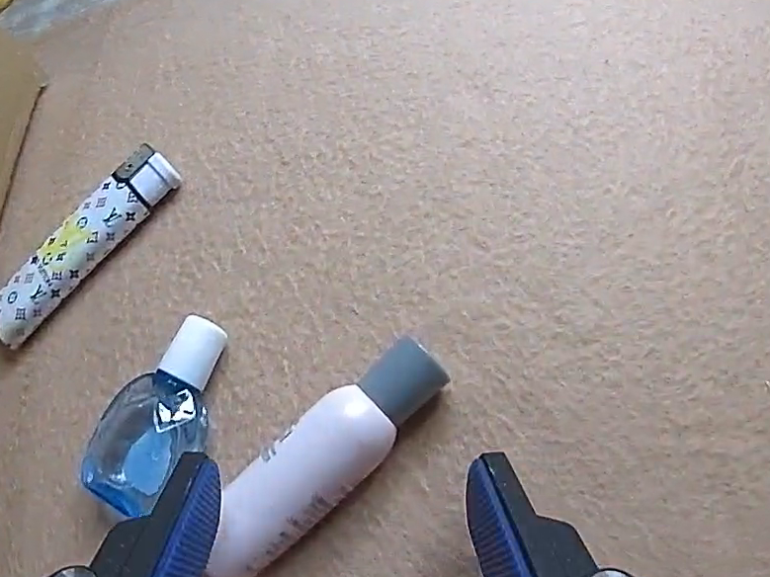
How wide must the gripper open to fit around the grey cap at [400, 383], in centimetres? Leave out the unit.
1.6
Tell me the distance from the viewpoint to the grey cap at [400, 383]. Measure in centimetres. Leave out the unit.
13.5
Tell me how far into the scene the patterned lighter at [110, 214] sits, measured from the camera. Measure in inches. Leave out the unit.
7.2
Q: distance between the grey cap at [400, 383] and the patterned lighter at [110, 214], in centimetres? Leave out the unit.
11.0
